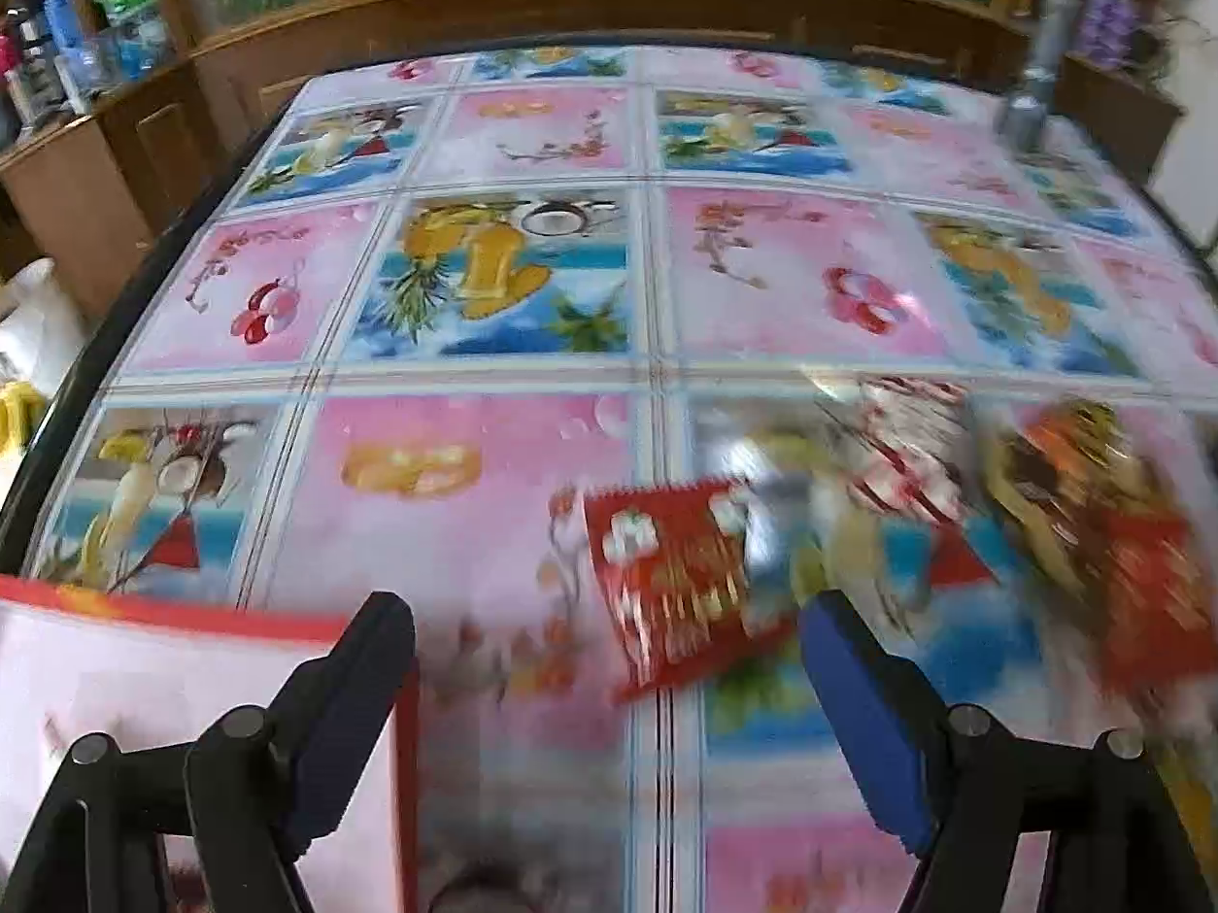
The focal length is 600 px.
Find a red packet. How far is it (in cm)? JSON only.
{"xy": [675, 580], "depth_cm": 16.4}
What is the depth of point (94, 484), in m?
0.208
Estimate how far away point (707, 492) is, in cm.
19.1
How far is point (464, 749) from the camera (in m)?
0.154
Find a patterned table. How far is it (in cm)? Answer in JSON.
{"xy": [481, 560], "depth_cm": 19.0}
